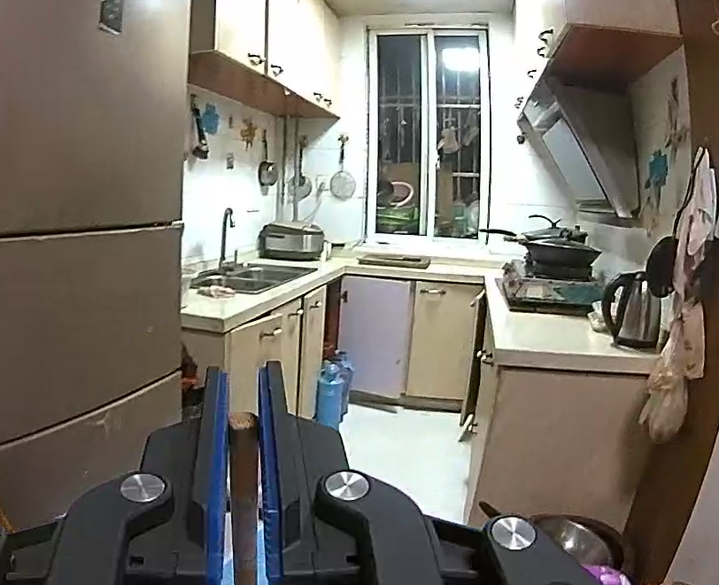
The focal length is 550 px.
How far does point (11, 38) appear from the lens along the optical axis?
64.6 cm

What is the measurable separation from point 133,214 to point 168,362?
0.363m

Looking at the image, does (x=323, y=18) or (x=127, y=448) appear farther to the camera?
(x=323, y=18)

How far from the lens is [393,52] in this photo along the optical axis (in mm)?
3291

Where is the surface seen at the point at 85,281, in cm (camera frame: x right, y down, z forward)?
(-48.8, -1.4, 89.4)

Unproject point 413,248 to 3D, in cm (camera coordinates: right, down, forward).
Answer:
(33.4, -26.4, 337.3)

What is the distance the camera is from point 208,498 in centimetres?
8.1

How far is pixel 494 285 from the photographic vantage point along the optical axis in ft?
8.217

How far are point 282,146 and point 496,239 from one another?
1455 mm

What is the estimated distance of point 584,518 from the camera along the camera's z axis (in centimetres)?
144.2

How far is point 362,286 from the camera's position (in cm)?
301.6

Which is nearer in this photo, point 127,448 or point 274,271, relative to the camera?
point 127,448

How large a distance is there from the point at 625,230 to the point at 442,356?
50.70 inches

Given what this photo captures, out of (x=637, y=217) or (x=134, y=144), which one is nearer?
(x=134, y=144)

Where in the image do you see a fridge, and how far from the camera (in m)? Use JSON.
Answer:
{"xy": [65, 129], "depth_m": 0.795}

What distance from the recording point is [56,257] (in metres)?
0.817

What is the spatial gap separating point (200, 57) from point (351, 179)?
171.1cm

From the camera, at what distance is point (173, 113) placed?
108.4cm
